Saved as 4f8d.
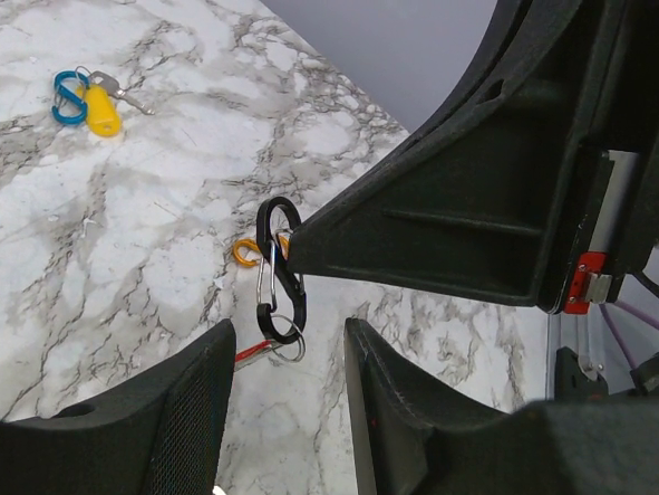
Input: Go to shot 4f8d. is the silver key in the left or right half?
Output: Left.
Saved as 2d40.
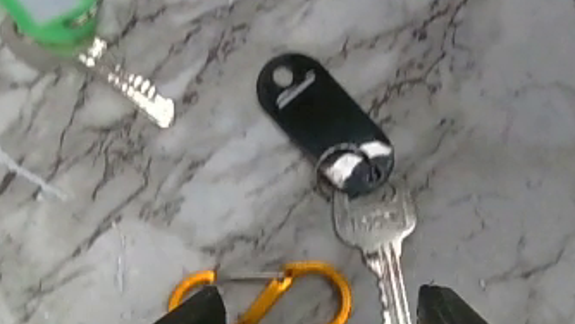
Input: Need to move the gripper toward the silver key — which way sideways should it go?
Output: Right.
